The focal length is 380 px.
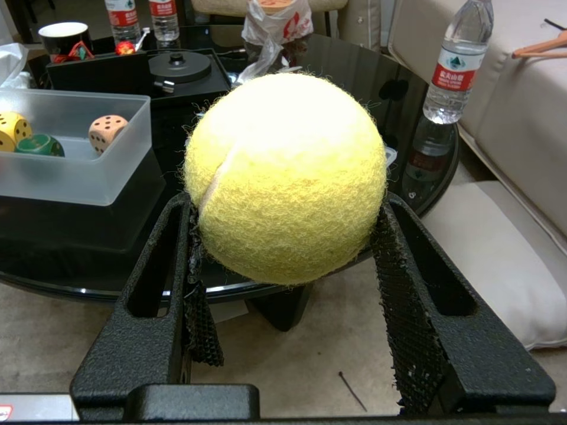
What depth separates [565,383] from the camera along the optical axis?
2.516 ft

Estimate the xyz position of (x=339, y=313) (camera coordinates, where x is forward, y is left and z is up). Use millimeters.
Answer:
(847, -119, -217)

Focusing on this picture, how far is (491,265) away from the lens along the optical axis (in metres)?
0.81

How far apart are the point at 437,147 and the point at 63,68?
1.996 ft

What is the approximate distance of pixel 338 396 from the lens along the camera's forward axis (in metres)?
0.72

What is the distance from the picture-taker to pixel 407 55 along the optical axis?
1.48m

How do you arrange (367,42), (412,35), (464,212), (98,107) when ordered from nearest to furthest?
1. (98,107)
2. (464,212)
3. (412,35)
4. (367,42)

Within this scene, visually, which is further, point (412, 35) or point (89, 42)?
point (412, 35)

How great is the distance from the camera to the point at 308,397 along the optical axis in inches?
28.04

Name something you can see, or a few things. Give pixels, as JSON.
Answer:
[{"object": "tennis ball", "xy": [284, 177]}]

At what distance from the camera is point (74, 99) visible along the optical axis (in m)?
0.55

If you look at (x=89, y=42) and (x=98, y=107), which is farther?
(x=89, y=42)

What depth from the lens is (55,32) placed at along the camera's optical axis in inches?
26.51

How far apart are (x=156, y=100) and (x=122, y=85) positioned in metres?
0.06

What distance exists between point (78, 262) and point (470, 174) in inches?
42.55

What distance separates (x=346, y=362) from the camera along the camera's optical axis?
0.77 metres

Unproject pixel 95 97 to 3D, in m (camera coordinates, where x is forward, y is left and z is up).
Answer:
(0.544, 0.278, 0.172)

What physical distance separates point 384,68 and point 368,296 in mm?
501
